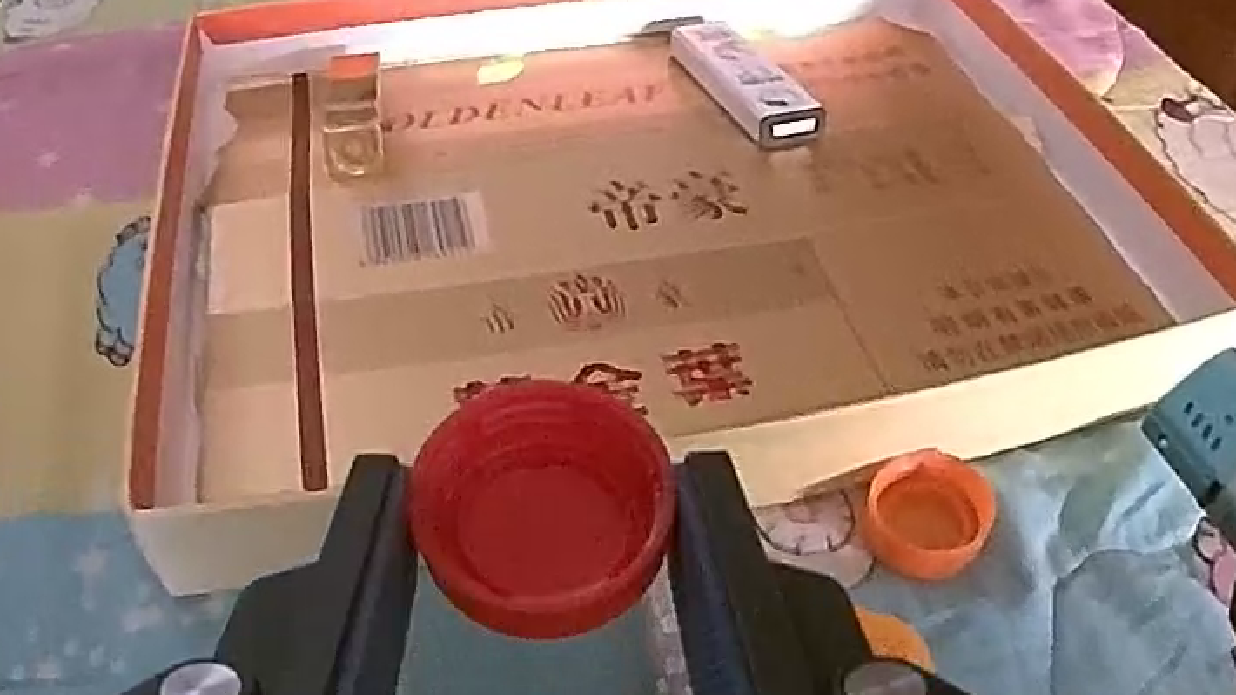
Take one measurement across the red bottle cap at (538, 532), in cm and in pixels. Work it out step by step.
Actual span ≈ 3.0 cm
Edge pixels: (529, 640), (553, 380)
Apparent span = √((553 − 529)² + (640 − 380)²) = 261 px
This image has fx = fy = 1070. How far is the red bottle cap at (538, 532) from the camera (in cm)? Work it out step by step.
Distance from the camera = focal length × actual span / apparent span = 1070 × 3.0 / 261 = 12.3 cm
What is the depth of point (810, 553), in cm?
23.2
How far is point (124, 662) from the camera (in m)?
0.21
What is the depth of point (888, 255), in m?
0.31
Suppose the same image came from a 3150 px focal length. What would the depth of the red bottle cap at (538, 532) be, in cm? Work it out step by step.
Distance from the camera = focal length × actual span / apparent span = 3150 × 3.0 / 261 = 36.2 cm
